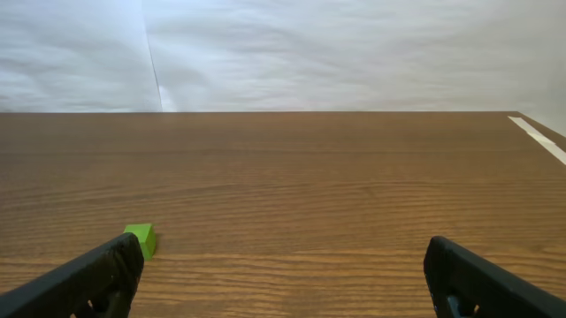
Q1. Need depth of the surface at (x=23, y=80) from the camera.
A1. approx. 0.579 m

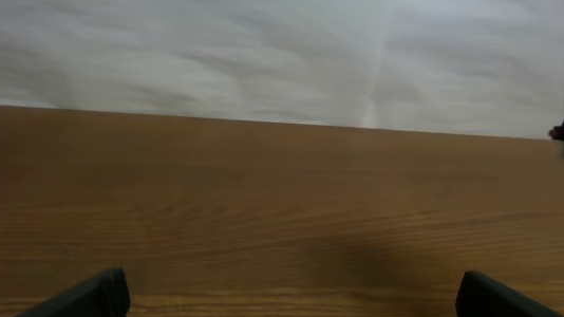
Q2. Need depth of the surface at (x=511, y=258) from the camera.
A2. approx. 0.374 m

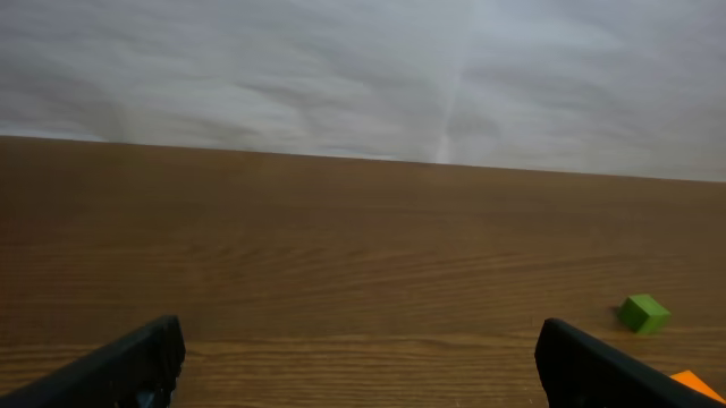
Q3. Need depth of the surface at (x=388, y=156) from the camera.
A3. approx. 0.657 m

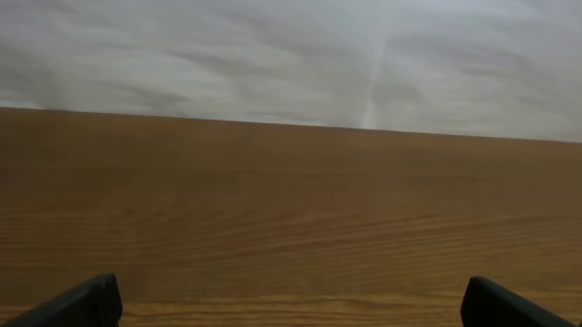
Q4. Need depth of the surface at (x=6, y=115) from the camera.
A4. approx. 0.535 m

